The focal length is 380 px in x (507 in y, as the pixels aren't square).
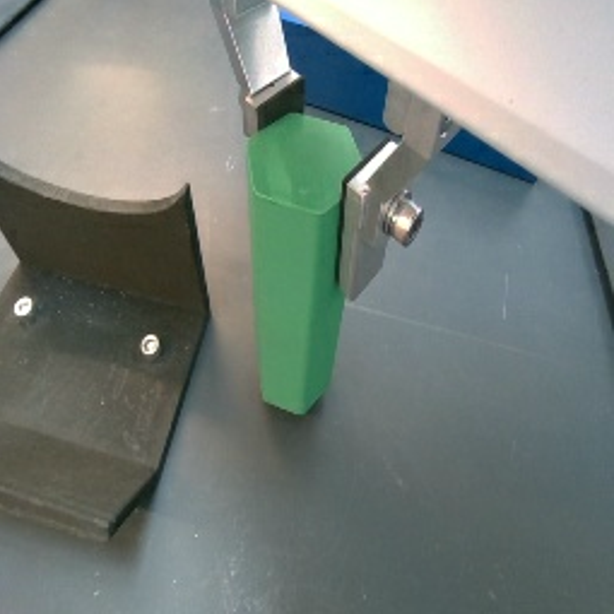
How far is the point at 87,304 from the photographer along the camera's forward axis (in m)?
0.213

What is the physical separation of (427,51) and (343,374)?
160mm

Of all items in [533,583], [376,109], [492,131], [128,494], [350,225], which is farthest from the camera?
[376,109]

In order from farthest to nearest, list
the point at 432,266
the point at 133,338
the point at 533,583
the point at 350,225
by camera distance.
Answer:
the point at 432,266
the point at 133,338
the point at 533,583
the point at 350,225

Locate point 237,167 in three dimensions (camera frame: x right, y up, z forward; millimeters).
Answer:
(-53, 79, 283)

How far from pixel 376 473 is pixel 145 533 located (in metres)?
0.113

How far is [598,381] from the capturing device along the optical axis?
225 millimetres

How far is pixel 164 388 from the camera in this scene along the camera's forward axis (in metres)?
0.195

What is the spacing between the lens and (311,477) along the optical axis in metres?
0.188

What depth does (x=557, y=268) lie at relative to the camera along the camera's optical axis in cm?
26.2

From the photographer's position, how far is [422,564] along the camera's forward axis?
17.4 cm

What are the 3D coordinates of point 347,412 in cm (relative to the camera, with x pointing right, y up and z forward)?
(2.2, -4.3, 20.4)

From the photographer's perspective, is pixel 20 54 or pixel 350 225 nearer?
pixel 350 225

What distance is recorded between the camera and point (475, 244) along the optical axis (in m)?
0.267

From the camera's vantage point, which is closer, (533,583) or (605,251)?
(533,583)

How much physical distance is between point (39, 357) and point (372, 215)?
18.9cm

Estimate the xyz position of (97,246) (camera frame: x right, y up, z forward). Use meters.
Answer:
(-0.112, 0.024, 0.197)

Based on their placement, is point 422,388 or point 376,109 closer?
point 422,388

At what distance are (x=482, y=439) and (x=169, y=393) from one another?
0.550ft

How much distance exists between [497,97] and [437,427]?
0.165 m

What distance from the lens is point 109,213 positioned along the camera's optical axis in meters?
0.178

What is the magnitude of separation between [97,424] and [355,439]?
0.130 meters

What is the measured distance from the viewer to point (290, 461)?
0.190 metres
